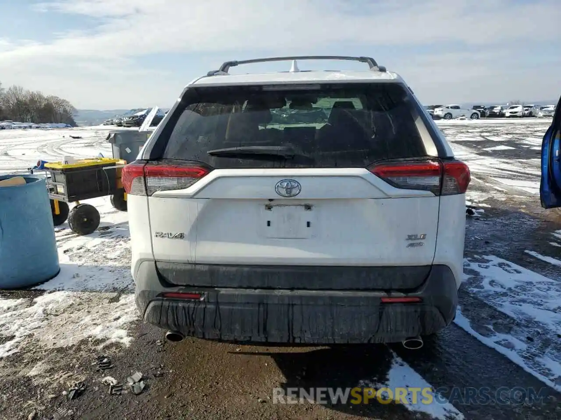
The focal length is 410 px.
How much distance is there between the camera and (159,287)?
7.93 ft

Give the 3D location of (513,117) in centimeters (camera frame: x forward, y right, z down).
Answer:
(4350, 2455, -983)

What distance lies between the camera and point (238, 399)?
106 inches

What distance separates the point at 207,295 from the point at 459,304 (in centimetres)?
267

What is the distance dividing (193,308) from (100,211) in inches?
237

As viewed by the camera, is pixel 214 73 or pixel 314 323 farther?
pixel 214 73

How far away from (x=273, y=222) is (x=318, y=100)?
0.87 m

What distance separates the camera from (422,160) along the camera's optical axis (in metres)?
2.29

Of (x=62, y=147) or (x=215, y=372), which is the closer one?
(x=215, y=372)

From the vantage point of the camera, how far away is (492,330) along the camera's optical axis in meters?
3.44

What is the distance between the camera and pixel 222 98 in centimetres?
261

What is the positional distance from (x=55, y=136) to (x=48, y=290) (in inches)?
1113

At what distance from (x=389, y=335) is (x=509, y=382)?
45.9 inches

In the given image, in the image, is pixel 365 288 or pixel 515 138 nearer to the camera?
pixel 365 288

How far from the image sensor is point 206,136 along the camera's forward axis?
2504mm

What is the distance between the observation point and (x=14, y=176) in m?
4.73

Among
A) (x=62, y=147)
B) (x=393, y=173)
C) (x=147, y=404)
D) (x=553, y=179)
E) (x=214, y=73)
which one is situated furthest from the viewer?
(x=62, y=147)

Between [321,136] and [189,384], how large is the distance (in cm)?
190

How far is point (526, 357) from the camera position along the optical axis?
3055 millimetres

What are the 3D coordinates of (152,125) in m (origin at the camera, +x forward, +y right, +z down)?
(18.81, -5.83, -3.87)

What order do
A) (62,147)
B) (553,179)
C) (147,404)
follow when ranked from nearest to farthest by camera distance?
(147,404) → (553,179) → (62,147)

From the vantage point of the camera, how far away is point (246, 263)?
2355mm

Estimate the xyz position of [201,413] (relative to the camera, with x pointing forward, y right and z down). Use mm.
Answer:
(2557, -488, 1266)
